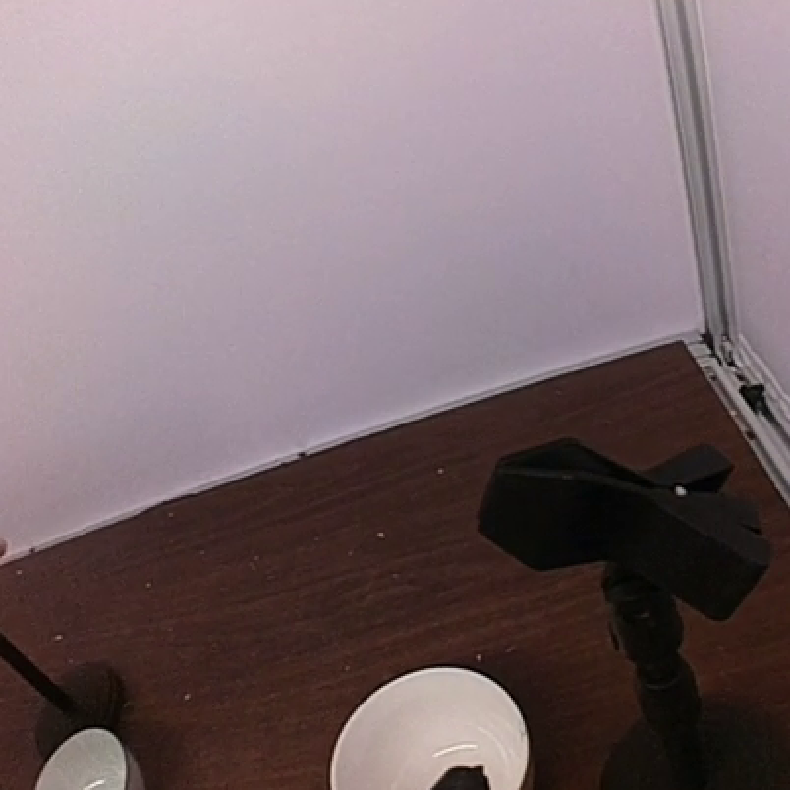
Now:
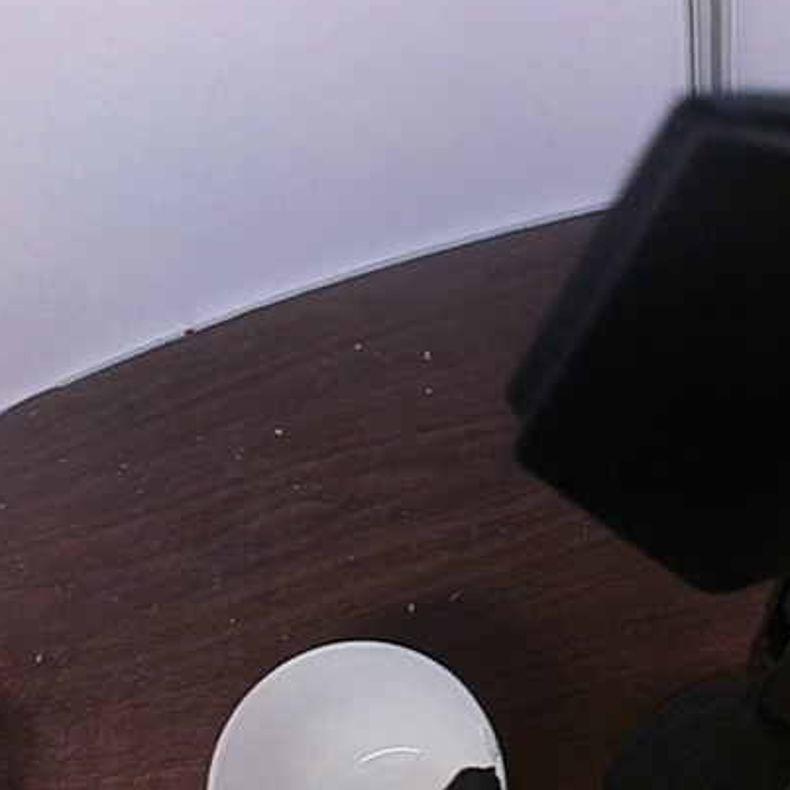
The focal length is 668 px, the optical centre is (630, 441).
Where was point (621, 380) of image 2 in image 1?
[493, 515]
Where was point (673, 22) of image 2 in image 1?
[676, 195]
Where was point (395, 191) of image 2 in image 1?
[466, 345]
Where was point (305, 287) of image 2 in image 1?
[397, 421]
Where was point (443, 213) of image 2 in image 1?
[504, 360]
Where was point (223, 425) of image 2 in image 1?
[336, 529]
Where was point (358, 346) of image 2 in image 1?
[441, 470]
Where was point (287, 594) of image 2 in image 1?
[389, 650]
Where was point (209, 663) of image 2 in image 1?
[328, 697]
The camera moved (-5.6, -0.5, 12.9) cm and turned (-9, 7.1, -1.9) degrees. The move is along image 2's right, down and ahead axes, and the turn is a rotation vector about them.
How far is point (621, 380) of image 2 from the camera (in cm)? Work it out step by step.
Same point in image 1: (493, 515)
Lens distortion: small
Corrected for the turn = (493, 515) rotated by (9, -7.1, 1.9) degrees = (404, 404)
Parallax in x = 404 - 621 = -217 px
Pixels from centre = 404 - 630 = -226 px
Depth = (focal length · move right - pixels from centre · move ahead) / parallax = (668 · (-5.6) - (-226) · 12.9) / (-217) = (-3740.8 - (-2915.4)) / (-217) = -825.4 / (-217) = 3.8 cm
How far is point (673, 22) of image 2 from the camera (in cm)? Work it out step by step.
Same point in image 1: (676, 195)
Lens distortion: too large to triangulate
Depth by eye ≈ 46.7 cm
